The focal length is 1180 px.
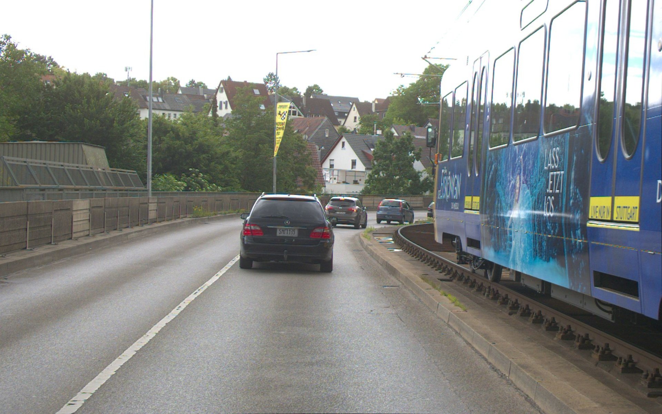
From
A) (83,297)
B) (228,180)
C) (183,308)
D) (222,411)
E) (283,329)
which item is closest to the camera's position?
(222,411)

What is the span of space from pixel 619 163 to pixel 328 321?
19.5 feet

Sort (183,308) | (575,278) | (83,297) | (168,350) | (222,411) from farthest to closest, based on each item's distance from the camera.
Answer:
(83,297)
(183,308)
(168,350)
(575,278)
(222,411)

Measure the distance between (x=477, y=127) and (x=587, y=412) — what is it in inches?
375

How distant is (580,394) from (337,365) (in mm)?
2808

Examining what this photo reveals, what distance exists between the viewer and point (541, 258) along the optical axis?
38.0 ft

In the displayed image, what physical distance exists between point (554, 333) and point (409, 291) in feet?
21.4

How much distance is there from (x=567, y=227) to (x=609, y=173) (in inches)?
52.0

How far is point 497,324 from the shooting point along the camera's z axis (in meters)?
12.7

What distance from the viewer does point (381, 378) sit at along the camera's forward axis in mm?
9811

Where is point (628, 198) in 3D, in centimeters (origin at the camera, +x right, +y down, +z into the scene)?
(210, -3, 828)

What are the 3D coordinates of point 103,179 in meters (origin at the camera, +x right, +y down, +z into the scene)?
(-7.41, -0.75, 38.80)

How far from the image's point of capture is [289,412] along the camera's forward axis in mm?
8228

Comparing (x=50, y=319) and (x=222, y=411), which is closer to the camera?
(x=222, y=411)

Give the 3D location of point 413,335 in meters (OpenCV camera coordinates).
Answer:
(0.92, 1.43, 12.84)

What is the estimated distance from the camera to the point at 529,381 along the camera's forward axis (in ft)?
29.6

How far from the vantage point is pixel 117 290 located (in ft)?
57.0

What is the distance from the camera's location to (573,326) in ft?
41.0

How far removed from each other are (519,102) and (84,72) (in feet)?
209

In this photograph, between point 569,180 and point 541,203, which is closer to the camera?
point 569,180

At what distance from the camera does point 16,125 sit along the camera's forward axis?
231 feet

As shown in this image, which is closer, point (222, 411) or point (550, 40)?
point (222, 411)

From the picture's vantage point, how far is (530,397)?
29.2ft
